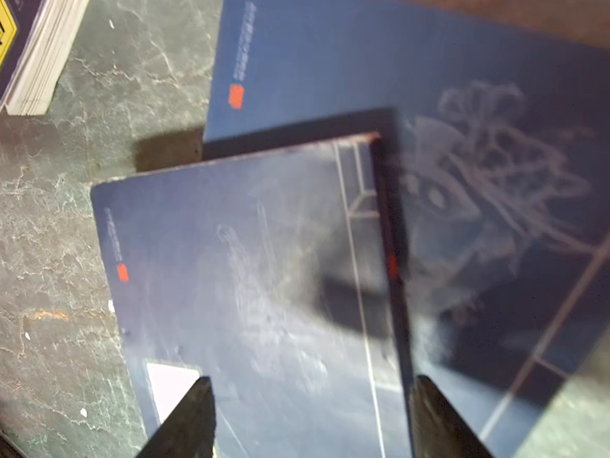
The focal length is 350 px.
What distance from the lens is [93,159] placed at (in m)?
0.189

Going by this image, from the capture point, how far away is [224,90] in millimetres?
122

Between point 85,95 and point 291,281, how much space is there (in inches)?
5.96

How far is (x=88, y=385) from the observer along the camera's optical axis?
0.263 m

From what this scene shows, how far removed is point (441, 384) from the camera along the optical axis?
0.382 ft

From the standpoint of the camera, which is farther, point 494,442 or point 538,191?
point 494,442

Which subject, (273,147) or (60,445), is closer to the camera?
(273,147)

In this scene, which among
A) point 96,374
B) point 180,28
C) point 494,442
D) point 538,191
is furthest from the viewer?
point 96,374

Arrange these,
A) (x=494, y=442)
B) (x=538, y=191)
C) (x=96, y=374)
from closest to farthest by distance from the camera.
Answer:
1. (x=538, y=191)
2. (x=494, y=442)
3. (x=96, y=374)

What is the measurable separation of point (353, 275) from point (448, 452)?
4.3 centimetres

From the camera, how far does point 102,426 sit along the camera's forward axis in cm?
26.8

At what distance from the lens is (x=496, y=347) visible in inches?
4.15

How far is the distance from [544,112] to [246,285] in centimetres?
9.7

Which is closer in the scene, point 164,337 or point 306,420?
point 306,420

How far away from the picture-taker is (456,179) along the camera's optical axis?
0.316ft

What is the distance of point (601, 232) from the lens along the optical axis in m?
0.085

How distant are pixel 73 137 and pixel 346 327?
182 millimetres

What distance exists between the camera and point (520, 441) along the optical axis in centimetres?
11.2

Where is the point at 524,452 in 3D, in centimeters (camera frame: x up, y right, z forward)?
(-6.3, 6.7, 11.2)

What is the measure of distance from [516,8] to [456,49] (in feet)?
0.053

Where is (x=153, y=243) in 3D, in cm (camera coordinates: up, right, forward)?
(-0.5, -5.9, 13.9)

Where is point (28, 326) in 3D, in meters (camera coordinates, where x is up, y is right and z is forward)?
(-0.072, -0.225, 0.294)

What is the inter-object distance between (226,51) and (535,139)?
0.097 meters
